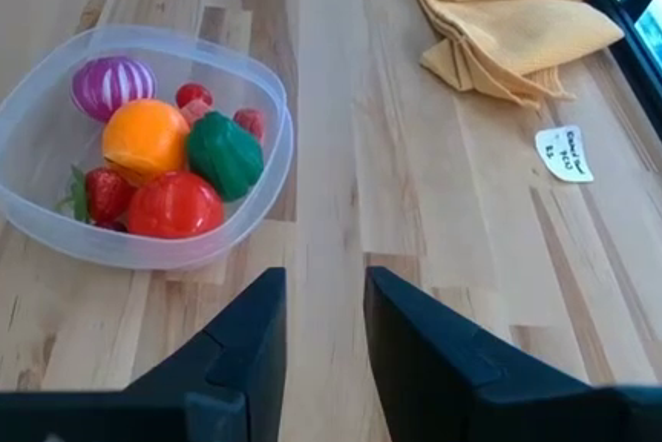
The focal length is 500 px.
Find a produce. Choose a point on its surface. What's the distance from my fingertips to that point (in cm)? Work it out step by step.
Where the fingertips would meet: pixel (331, 290), depth ≈ 10.9 cm
Produce: pixel (222, 146), depth ≈ 29.5 cm
Forward = object depth − fingertip depth = 29.5 − 10.9 = 18.6 cm
Right of the fingertips ≈ -4.6 cm
Down from the fingertips ≈ -5.3 cm
Distance = √(forward² + right² + down²) = √(18.6² + (-4.6)² + (-5.3)²) = 19.9 cm
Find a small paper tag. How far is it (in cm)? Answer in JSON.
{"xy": [557, 140], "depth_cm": 40.9}
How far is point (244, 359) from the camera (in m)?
0.065
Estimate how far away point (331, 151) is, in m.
0.372
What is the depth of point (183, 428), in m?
0.035
